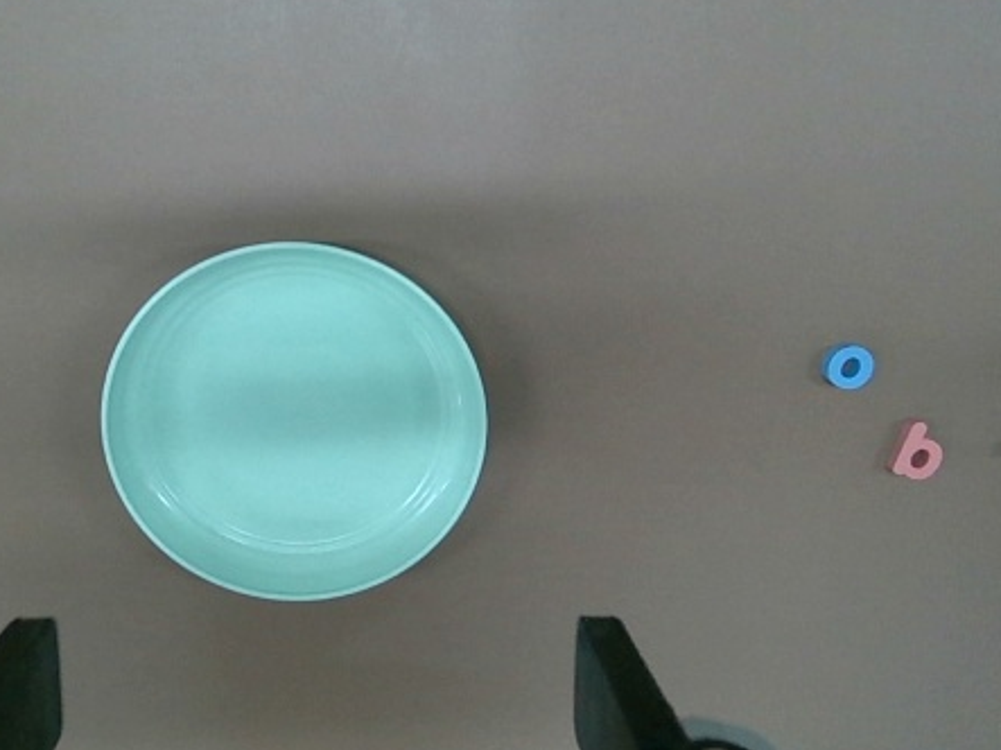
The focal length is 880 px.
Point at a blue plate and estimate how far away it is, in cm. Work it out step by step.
Location: (294, 414)
Edges: (162, 289), (425, 553)
Span in pixels = sqrt((425 - 162)^2 + (553 - 289)^2) = 373 px
Physical span ≈ 19.7 cm
Depth = focal length * physical span / span in pixels = 880 * 19.7 / 373 = 46.5 cm
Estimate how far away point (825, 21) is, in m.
0.431
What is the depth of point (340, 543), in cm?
48.4
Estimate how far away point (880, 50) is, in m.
0.435
